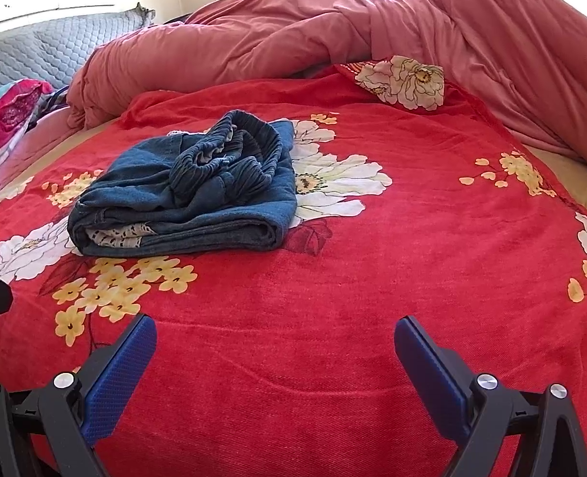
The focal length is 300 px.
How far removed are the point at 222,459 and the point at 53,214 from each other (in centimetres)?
35.9

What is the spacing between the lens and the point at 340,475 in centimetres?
8.4

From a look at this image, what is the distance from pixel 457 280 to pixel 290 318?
9.8 cm

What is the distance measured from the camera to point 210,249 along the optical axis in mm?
194

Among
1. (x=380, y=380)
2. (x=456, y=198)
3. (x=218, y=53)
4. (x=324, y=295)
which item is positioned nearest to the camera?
(x=380, y=380)

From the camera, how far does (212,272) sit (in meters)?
0.177

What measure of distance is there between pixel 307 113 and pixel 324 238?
325 millimetres

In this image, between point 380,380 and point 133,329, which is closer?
point 133,329

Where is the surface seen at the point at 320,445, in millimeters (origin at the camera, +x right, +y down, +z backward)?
(12, 80, -94)

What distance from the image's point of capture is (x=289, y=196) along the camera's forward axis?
8.88 inches

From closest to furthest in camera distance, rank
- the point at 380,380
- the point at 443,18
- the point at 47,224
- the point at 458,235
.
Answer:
the point at 380,380
the point at 458,235
the point at 47,224
the point at 443,18

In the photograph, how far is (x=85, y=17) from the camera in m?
1.010

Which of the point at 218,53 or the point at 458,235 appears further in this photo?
the point at 218,53

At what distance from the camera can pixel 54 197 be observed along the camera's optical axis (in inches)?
12.48

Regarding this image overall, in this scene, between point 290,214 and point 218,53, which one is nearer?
point 290,214

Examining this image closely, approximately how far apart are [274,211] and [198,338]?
9.7cm

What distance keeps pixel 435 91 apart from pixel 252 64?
37.0 centimetres

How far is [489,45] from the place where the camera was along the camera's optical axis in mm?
358

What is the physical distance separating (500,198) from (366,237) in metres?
0.148

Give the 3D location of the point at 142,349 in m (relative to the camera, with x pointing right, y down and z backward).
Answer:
(-0.056, 0.042, -0.095)

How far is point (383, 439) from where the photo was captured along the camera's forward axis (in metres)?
0.093

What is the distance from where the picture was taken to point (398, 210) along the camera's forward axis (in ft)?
0.726

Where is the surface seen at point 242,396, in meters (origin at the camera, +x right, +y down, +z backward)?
(-0.021, 0.068, -0.112)
